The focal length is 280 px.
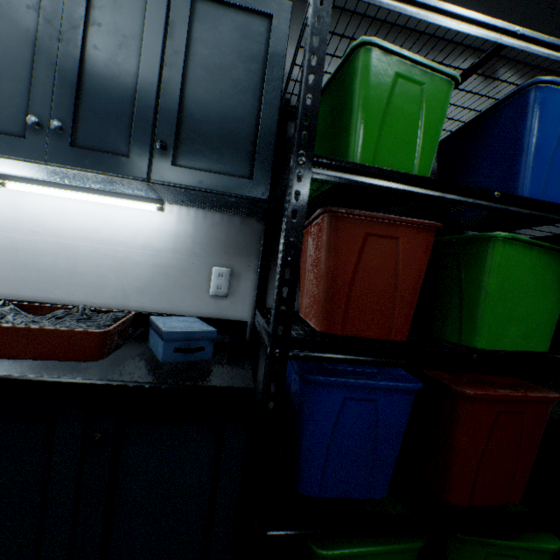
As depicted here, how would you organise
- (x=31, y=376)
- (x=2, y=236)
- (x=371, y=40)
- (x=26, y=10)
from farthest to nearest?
(x=2, y=236)
(x=26, y=10)
(x=371, y=40)
(x=31, y=376)

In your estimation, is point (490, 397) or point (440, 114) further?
point (440, 114)

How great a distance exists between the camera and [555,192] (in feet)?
2.89

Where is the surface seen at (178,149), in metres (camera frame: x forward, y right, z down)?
(0.94, -0.34, -0.44)

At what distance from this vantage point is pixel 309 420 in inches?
31.0

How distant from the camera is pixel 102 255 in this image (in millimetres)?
1191

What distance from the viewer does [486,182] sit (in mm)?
996

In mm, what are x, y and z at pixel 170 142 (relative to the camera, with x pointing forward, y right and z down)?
(923, -362, -454)

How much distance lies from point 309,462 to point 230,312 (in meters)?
0.69

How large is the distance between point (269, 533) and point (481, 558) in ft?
2.38

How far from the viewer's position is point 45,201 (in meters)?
1.15

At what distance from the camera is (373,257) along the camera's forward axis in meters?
0.82

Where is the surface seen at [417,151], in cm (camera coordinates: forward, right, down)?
(87, 43, -40)

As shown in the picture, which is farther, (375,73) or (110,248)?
(110,248)

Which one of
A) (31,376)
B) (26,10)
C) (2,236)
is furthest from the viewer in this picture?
(2,236)

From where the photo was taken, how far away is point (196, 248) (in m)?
1.25

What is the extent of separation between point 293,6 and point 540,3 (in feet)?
3.45

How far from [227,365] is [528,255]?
1.03 metres

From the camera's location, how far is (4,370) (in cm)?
64

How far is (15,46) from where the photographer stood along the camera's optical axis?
33.5 inches

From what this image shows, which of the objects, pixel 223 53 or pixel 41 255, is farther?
pixel 41 255

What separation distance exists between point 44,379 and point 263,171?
840mm

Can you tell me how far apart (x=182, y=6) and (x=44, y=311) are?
3.74ft
